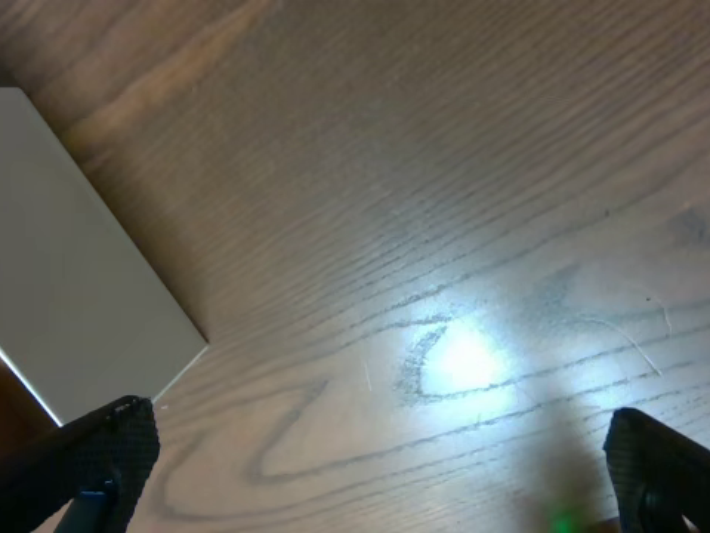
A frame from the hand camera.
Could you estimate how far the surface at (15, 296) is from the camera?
about 218 mm

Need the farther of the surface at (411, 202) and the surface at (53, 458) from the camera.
the surface at (411, 202)

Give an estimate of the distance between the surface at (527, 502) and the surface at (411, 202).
about 207 mm

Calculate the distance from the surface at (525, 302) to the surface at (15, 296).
about 245 mm

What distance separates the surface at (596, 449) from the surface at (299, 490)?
about 200 mm

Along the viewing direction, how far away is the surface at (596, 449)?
about 275 mm

